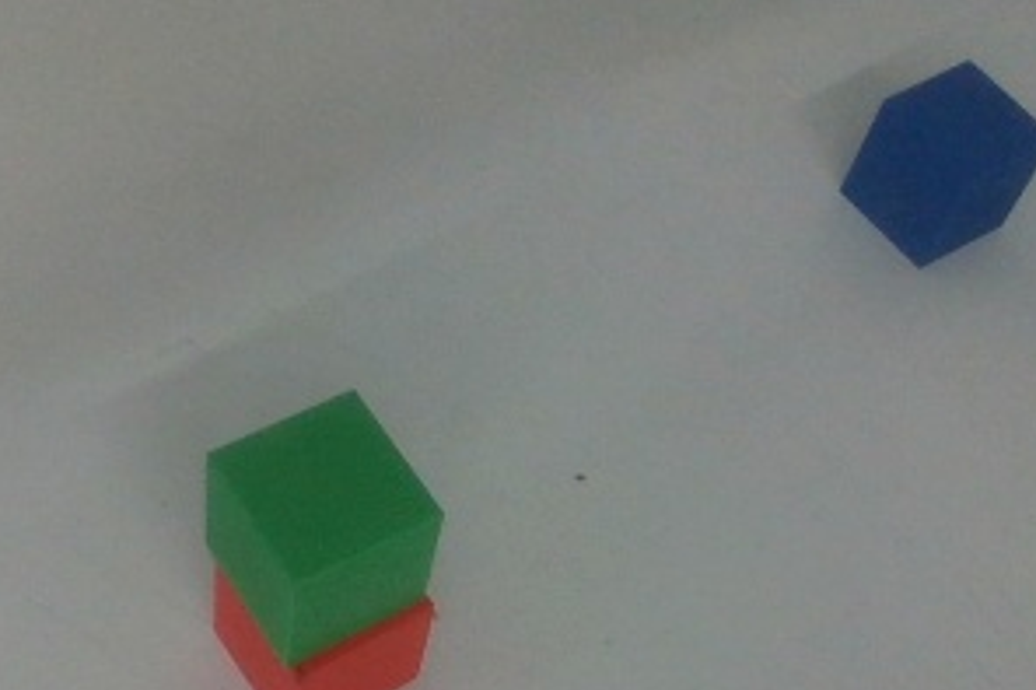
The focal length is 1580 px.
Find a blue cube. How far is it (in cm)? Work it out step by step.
Position in the image: (953, 148)
Edges: (885, 101), (1004, 220)
Apparent size = √((1004 - 885)² + (220 - 101)²) = 168 px
Real size ≈ 6.9 cm
Distance = focal length · real size / apparent size = 1580 · 6.9 / 168 = 64.9 cm
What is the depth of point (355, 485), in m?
0.439
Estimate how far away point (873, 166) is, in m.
0.647
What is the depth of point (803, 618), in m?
0.551
